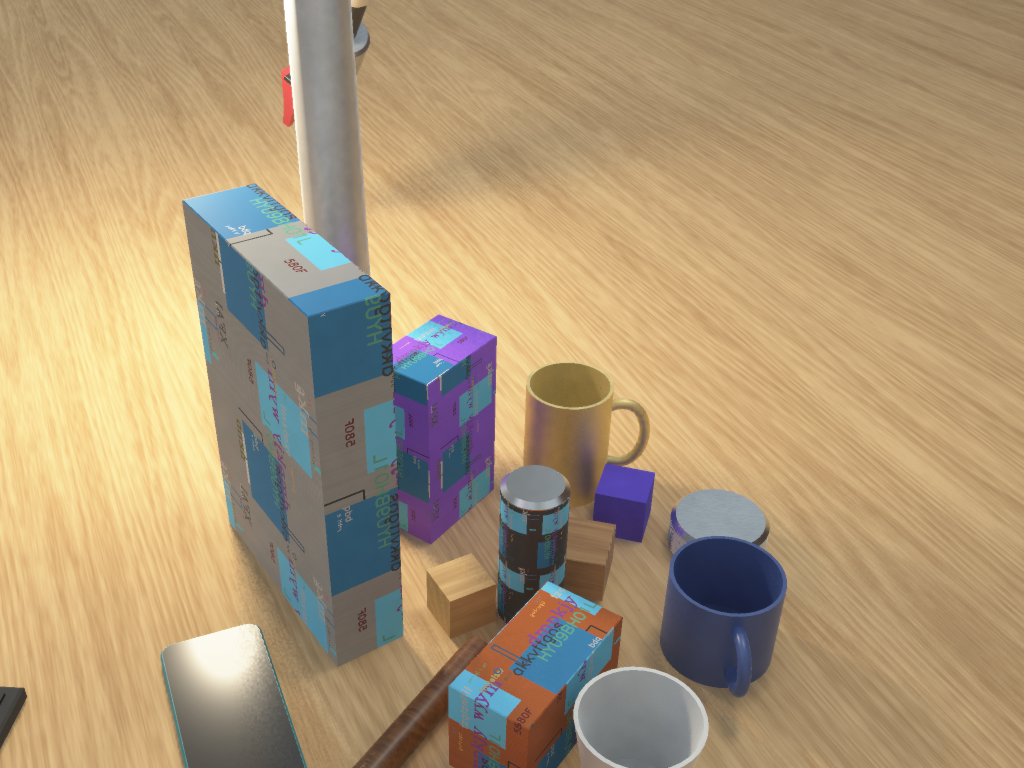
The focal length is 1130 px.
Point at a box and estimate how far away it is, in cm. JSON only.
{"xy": [302, 413], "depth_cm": 75.7}
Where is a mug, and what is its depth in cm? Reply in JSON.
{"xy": [721, 635], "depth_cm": 83.0}
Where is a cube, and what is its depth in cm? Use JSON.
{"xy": [624, 500], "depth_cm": 97.6}
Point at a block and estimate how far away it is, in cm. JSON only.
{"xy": [461, 595], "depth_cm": 87.8}
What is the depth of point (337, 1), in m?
0.923
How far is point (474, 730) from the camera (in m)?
0.756
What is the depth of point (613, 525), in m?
0.954
